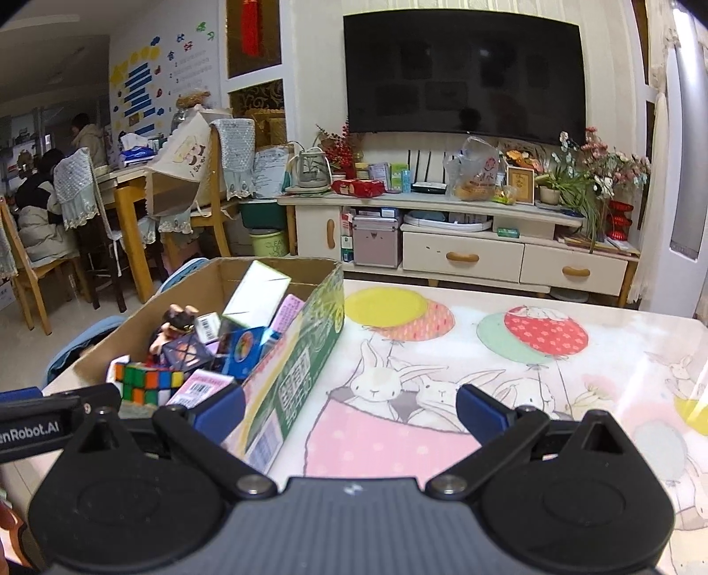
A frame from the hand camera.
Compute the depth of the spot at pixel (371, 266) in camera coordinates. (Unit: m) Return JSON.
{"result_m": 1.422}

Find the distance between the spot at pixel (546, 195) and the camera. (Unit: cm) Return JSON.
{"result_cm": 115.2}

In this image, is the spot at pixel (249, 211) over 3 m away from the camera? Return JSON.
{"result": false}

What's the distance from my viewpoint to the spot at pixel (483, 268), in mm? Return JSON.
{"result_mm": 1259}

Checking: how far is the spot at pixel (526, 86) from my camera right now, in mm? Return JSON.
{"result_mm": 1037}

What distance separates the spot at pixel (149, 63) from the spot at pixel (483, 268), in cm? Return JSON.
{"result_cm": 251.9}

